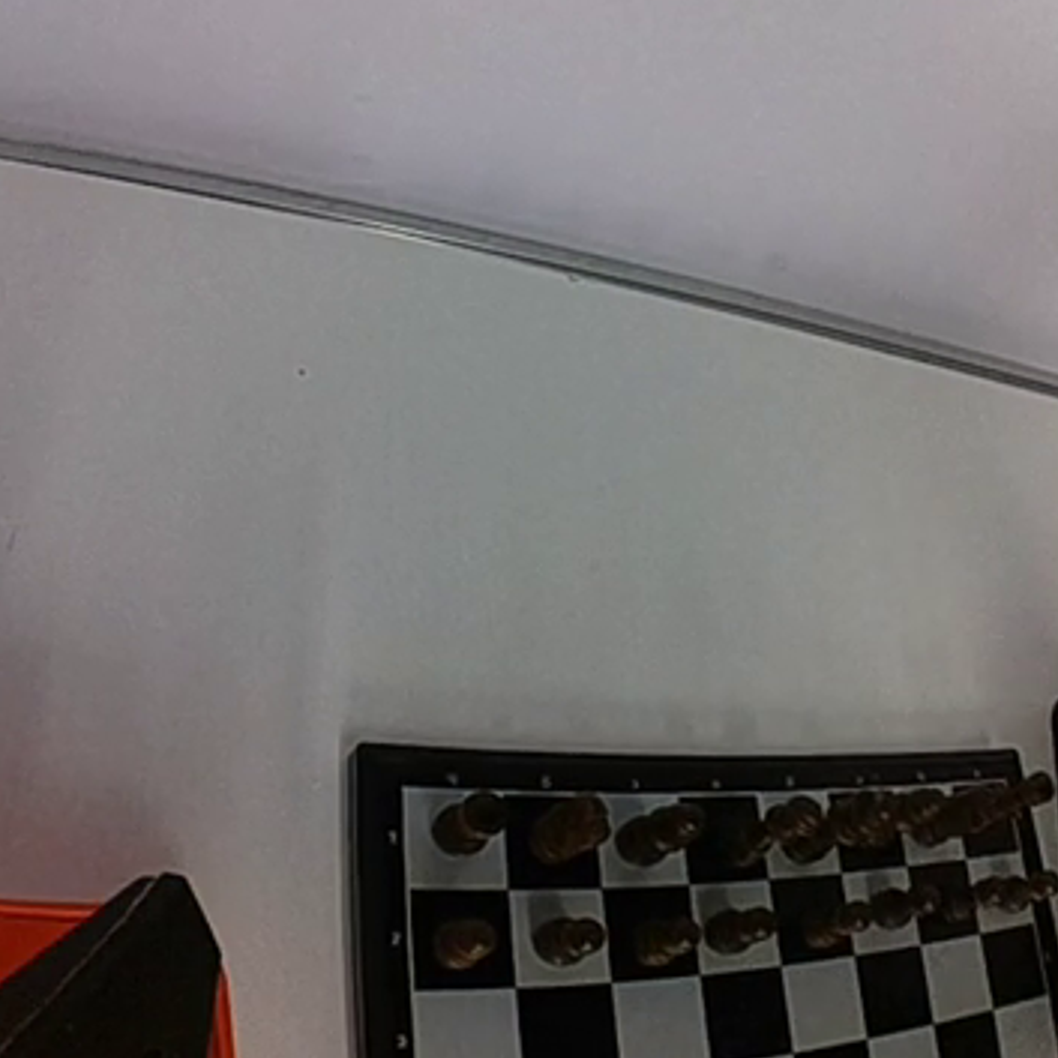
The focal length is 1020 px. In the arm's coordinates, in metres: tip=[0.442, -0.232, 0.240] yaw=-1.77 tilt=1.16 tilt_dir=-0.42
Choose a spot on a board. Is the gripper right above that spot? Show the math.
Board: at (918, 1041)
Where the gripper would land: (288, 1035)
Error right in the image: about 0.218 m
Error up in the image: about 0.006 m
Image right, in the arm's axes = (cos(yaw), sin(yaw)) = (cos(-1.77), sin(-1.77)) = (-0.198, -0.980)
Image up, in the arm's axes = (-sin(yaw), cos(yaw)) = (0.980, -0.198)
Move = error right * image right + error up * image up = 0.218 * (-0.198, -0.980) + 0.006 * (0.980, -0.198) = (-0.037, -0.215) m
Goal = tip + move = (0.442, -0.232) + (-0.037, -0.215) = (0.405, -0.447) m
Length of the move = sqrt((-0.037)^2 + (-0.215)^2) = 0.218 m
Lined up (within 0.02 m)? 0.218 >= 0.02, so no
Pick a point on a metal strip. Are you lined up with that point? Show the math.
Metal strip: at (46, 157)
Where the gripper would land: (288, 1035)
Error right in the image: about -0.180 m
Error up in the image: about 0.322 m
Image right, in the arm's axes = (cos(yaw), sin(yaw)) = (cos(-1.77), sin(-1.77)) = (-0.198, -0.980)
Image up, in the arm's axes = (-sin(yaw), cos(yaw)) = (0.980, -0.198)
Move = error right * image right + error up * image up = -0.180 * (-0.198, -0.980) + 0.322 * (0.980, -0.198) = (0.351, 0.113) m
Goal = tip + move = (0.442, -0.232) + (0.351, 0.113) = (0.793, -0.119) m
Length of the move = sqrt(0.351^2 + 0.113^2) = 0.369 m
Lined up (within 0.02 m)? 0.369 >= 0.02, so no
